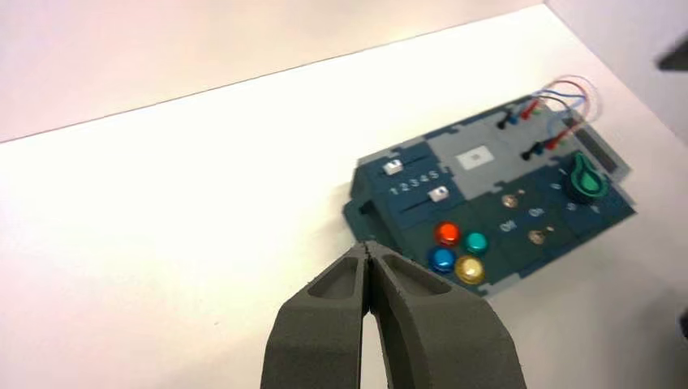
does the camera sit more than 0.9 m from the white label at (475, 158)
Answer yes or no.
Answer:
no
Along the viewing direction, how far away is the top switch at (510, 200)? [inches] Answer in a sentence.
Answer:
The camera sees the top switch at (510, 200) at a depth of 17.6 in.
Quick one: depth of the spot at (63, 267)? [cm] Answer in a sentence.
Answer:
Looking through the camera, the spot at (63, 267) is about 44.6 cm away.
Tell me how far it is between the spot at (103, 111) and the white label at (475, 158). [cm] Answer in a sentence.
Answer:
From the spot at (103, 111) to the white label at (475, 158) it is 55.8 cm.
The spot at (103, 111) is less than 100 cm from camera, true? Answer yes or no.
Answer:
yes
